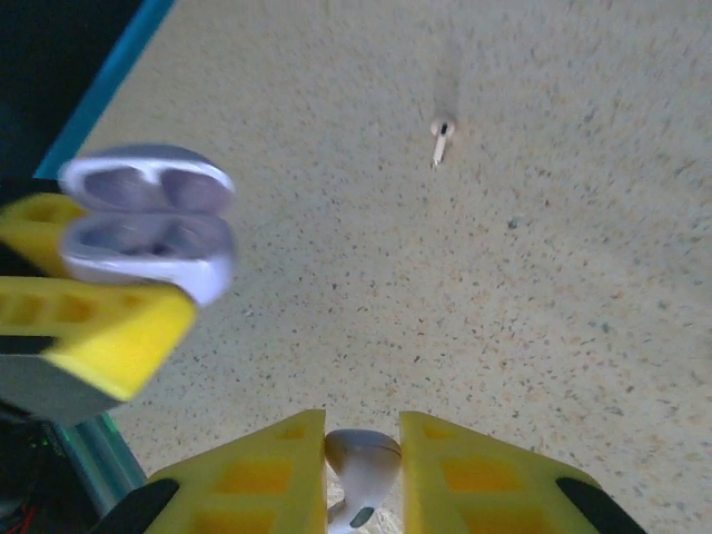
<question>How far from the camera would you say the spot at pixel (485, 415) is in cm? Answer in JSON.</question>
<answer>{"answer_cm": 22.4}</answer>
<question>Which one is closer to the lens, the spot at pixel (326, 276) or the spot at pixel (305, 132), in this image? Answer in JSON.</question>
<answer>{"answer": "spot at pixel (326, 276)"}</answer>
<question>Say the depth of the spot at pixel (98, 90). Use cm. Answer in JSON.</question>
<answer>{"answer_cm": 53.4}</answer>
<question>What depth would a depth sensor at the camera report for the spot at pixel (197, 344) in cm? Answer in JSON.</question>
<answer>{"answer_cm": 32.5}</answer>
<question>what depth is the spot at pixel (655, 419) at
Use cm. Answer in JSON.</question>
<answer>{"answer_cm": 19.2}</answer>
<question>I want to know how far the spot at pixel (117, 463) is from the camera. Use cm. Answer in JSON.</question>
<answer>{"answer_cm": 33.3}</answer>
<question>For the log: distance between the spot at pixel (98, 90) and the spot at pixel (197, 344) in cm? Answer in JSON.</question>
<answer>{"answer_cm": 40.2}</answer>
